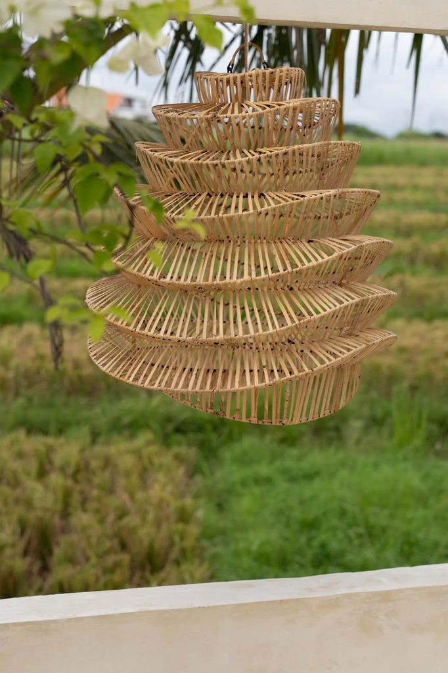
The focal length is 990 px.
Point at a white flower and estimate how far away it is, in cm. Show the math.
Position in the image: (139, 54)
Edges: (108, 66), (169, 41)
Span in the image = sqrt((169 - 108)^2 + (66 - 41)^2) = 66 px
Real span ≈ 7.4 cm
Distance from the camera = focal length * real span / span in the image = 990 * 7.4 / 66 = 111.0 cm
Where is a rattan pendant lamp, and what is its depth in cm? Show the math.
Position in the image: (247, 260)
Edges: (236, 419), (263, 61)
Span in the image = sqrt((263 - 236)^2 + (419 - 61)^2) = 359 px
Real span ≈ 55.7 cm
Distance from the camera = focal length * real span / span in the image = 990 * 55.7 / 359 = 153.6 cm
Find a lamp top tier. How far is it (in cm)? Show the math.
Position in the image: (249, 86)
Edges: (196, 87), (303, 82)
Span in the image = sqrt((303 - 196)^2 + (87 - 82)^2) = 107 px
Real span ≈ 17.3 cm
Distance from the camera = focal length * real span / span in the image = 990 * 17.3 / 107 = 160.1 cm
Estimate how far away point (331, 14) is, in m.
1.787
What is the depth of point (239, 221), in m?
1.523
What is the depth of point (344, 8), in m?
1.790
